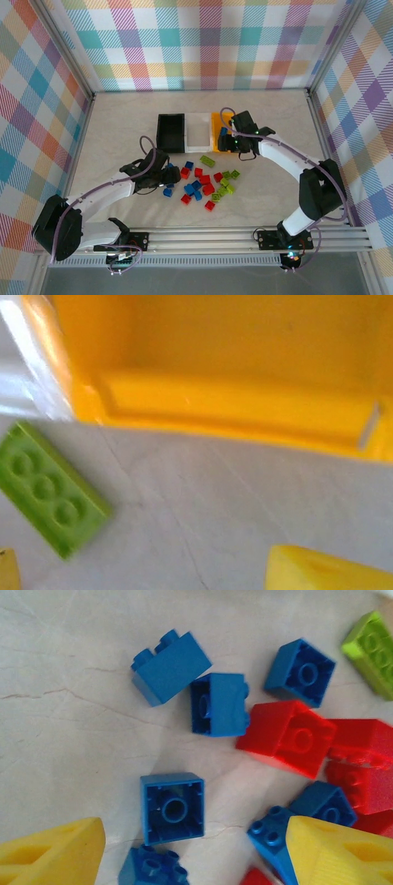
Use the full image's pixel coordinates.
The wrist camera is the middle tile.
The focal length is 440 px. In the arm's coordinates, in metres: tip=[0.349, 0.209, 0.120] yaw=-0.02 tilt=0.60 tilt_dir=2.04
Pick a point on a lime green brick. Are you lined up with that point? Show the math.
Lime green brick: pixel (46, 488)
Spot straight below the gripper: (213, 498)
Offset right in the picture ≈ -0.077 m
Offset up in the picture ≈ 0.003 m
Picture right, in the arm's axes = (cos(yaw), sin(yaw)) = (cos(-0.02), sin(-0.02)) = (1.000, -0.020)
Picture up, in the arm's axes = (-sin(yaw), cos(yaw)) = (0.020, 1.000)
Move = offset right × picture right + offset up × picture up = -0.077 × (1.000, -0.020) + 0.003 × (0.020, 1.000) = (-0.077, 0.005) m
New position = tip + move = (0.349, 0.209) + (-0.077, 0.005) = (0.272, 0.214) m
Length of the move = √((-0.077)² + 0.005²) = 0.077 m
Lined up (within 0.02 m)? 0.077 ≥ 0.02, so no
